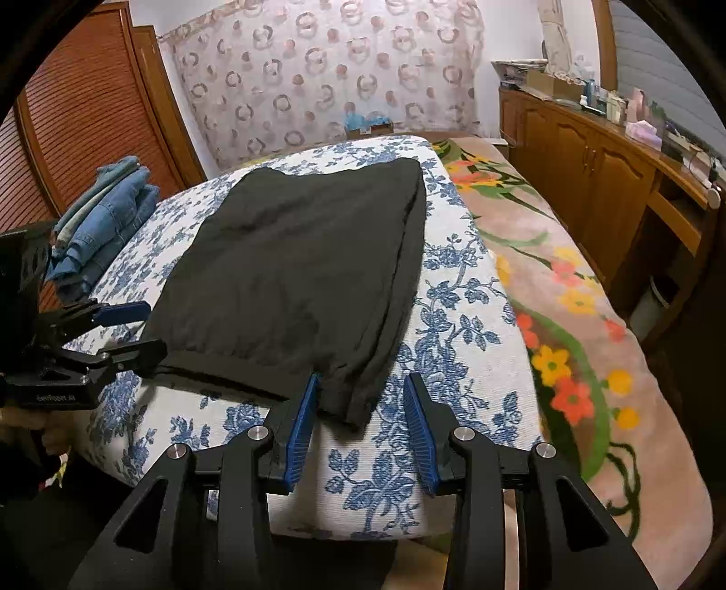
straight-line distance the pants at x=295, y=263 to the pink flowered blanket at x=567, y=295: 20 inches
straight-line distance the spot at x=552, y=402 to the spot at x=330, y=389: 15 inches
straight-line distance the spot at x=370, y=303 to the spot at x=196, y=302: 5 inches
